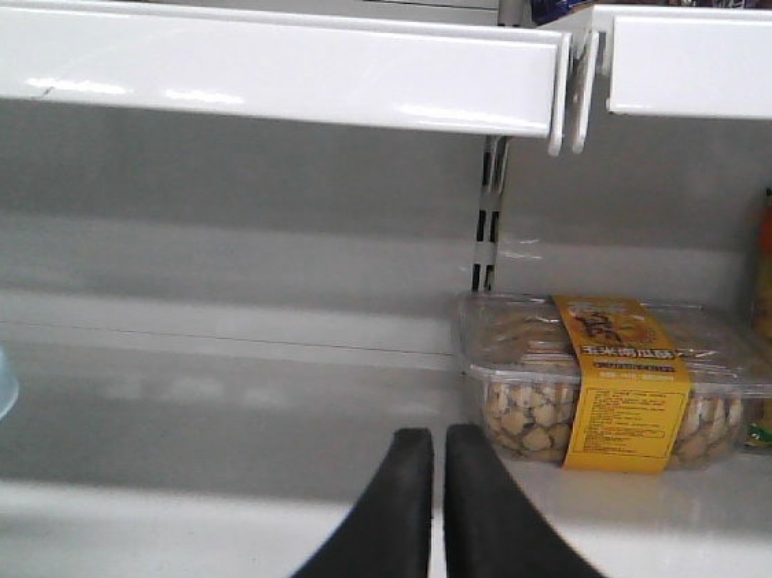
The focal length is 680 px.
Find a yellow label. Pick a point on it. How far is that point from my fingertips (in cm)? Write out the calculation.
Where the fingertips would meet: pixel (435, 476), depth ≈ 12.0 cm
Yellow label: pixel (614, 378), depth ≈ 45.4 cm
Forward = object depth - fingertip depth = 45.4 - 12.0 = 33.4 cm
Right of the fingertips ≈ 12.0 cm
Down from the fingertips ≈ 1.7 cm
Total distance = √(forward² + right² + down²) = √(33.4² + 12.0² + 1.7²) = 35.5 cm
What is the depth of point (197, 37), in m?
0.205
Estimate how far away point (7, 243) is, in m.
0.605
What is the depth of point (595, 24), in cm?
20.1
